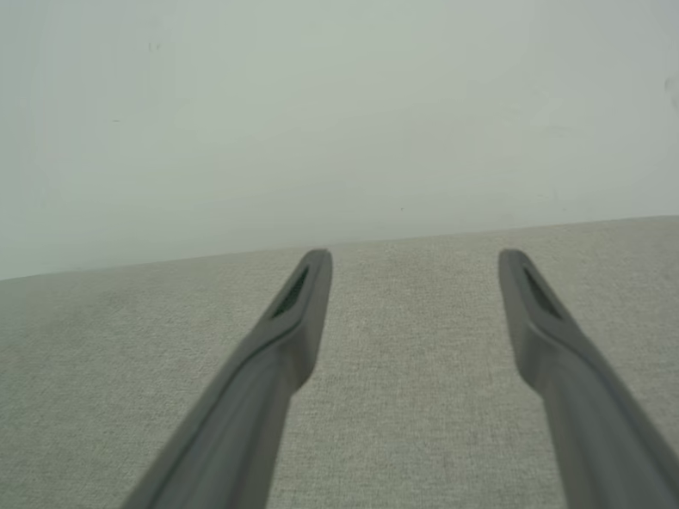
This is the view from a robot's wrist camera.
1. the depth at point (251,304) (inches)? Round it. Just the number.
16
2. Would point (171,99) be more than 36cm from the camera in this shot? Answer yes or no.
Yes
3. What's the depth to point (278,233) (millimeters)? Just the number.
721
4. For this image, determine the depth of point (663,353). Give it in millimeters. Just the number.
243
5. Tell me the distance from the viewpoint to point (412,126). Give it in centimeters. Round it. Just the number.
59
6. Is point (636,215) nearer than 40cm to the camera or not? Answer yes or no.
No
